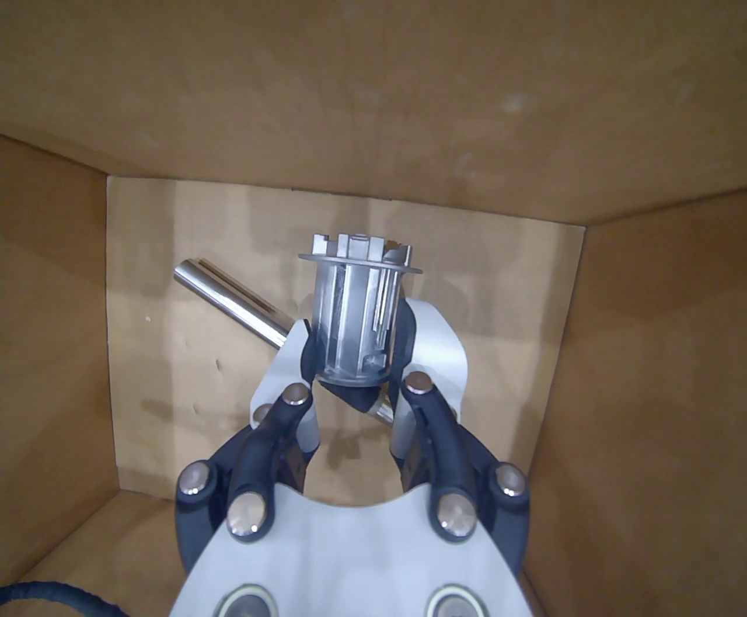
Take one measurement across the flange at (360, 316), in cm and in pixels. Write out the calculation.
Physical size ≈ 5.7 cm
Endpoints: (360, 235), (360, 386)
Apparent size = 386 - 235 = 151 px
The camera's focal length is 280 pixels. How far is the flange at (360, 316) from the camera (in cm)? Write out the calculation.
Depth = focal length * physical size / apparent size = 280 * 5.7 / 151 = 10.6 cm
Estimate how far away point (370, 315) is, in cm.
10.9
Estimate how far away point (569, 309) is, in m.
0.17
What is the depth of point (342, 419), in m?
0.18
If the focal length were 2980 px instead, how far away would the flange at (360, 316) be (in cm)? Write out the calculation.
Depth = focal length * physical size / apparent size = 2980 * 5.7 / 151 = 112.5 cm
